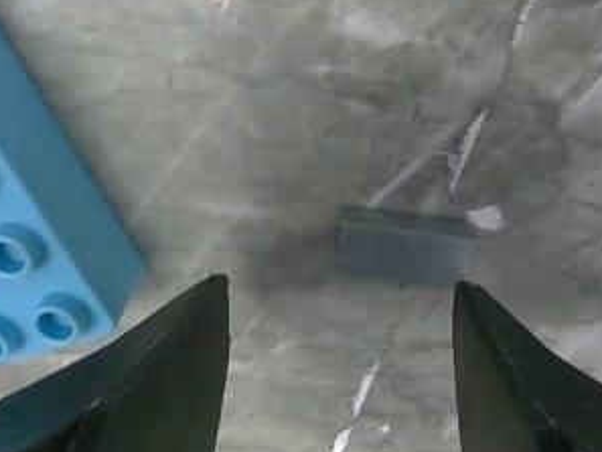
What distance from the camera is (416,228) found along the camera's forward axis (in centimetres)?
15.2

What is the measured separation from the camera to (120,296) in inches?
6.15

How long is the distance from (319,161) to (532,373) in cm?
6.6

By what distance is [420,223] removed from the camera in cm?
15.3

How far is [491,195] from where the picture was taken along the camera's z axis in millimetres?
147

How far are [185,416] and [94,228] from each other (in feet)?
0.162

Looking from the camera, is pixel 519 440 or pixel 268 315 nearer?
pixel 519 440

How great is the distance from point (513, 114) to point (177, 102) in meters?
0.061

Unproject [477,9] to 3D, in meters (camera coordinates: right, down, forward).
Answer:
(0.029, -0.036, 0.129)

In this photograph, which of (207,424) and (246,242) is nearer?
(207,424)

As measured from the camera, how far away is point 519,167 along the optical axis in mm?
143

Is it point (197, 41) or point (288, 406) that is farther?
point (288, 406)

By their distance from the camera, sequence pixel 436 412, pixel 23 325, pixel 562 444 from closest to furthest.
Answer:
1. pixel 562 444
2. pixel 23 325
3. pixel 436 412

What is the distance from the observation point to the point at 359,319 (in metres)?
0.168

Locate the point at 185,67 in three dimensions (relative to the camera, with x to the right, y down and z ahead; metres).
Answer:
(-0.020, -0.028, 0.142)

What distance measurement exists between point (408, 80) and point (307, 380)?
0.075 meters

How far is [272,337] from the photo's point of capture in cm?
17.4

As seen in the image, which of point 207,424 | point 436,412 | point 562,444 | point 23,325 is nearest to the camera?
point 562,444

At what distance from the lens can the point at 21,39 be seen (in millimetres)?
144

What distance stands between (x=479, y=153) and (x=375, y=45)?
0.028m

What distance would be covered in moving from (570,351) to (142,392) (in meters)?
0.101

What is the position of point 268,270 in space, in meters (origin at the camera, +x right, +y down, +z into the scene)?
(-0.006, 0.009, 0.165)

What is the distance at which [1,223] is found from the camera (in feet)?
0.469
